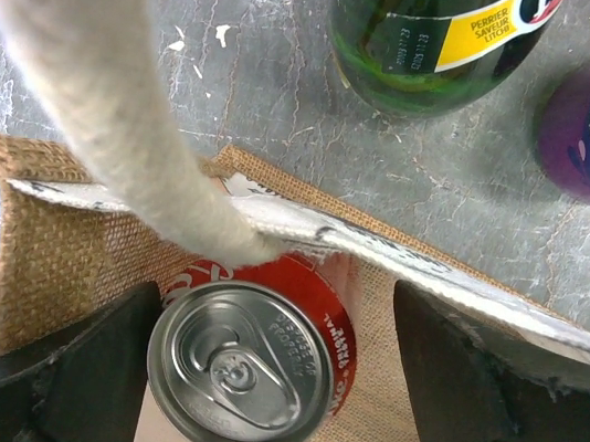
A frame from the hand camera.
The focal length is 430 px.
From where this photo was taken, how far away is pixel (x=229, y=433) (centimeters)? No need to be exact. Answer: 12 centimeters
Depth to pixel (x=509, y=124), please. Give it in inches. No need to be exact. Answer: 8 inches
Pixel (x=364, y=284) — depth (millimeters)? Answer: 224 millimeters
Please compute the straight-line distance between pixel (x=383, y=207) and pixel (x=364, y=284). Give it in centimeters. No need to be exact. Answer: 4 centimeters
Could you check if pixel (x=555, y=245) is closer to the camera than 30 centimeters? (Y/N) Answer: Y
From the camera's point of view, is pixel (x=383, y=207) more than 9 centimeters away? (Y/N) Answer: Y
